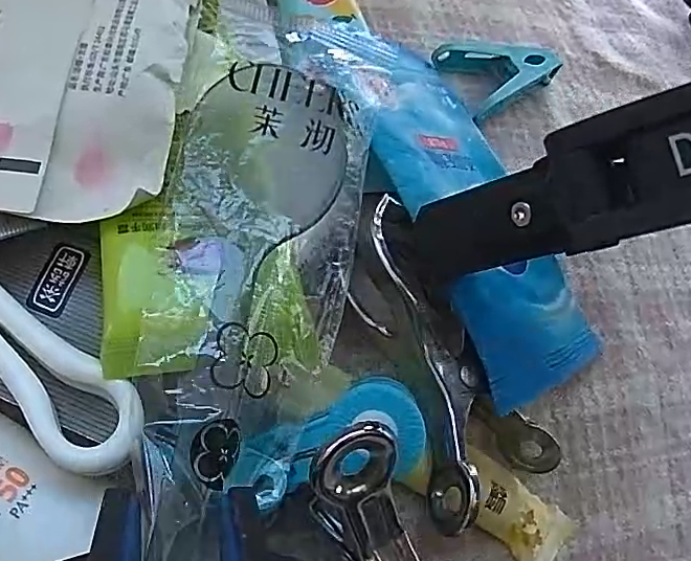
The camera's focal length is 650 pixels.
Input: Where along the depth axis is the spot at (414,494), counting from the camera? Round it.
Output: Somewhere near 15 cm.
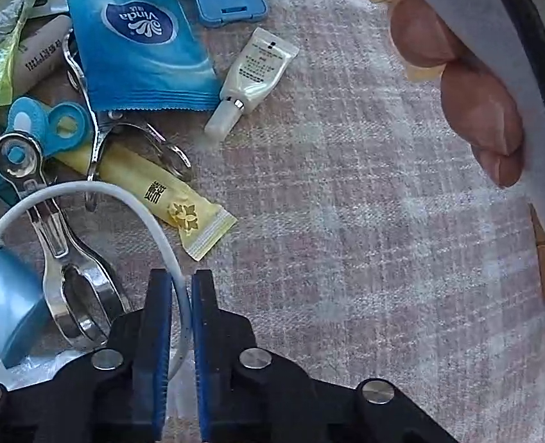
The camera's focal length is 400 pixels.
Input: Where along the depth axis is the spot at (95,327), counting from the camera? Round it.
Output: Somewhere near 12 cm.
